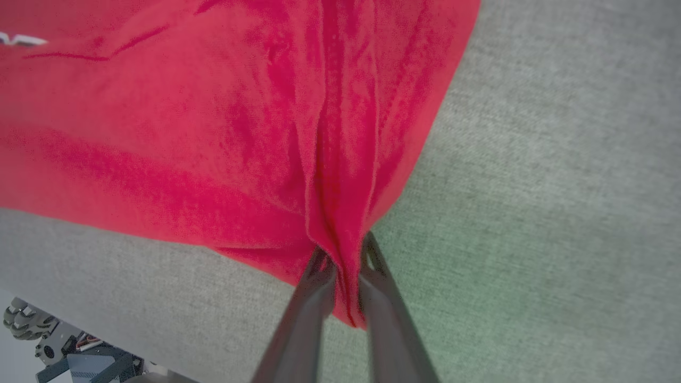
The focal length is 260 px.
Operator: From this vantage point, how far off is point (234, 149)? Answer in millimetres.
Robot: 100 millimetres or so.
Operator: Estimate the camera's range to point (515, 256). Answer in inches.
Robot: 3.7 inches from the camera.
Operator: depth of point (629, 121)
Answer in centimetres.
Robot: Looks like 8.2 centimetres.
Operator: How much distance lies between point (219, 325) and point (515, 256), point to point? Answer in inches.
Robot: ~5.3 inches
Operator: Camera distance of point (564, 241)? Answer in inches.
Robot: Its depth is about 3.6 inches.
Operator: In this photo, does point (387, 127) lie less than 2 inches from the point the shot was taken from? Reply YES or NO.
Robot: NO
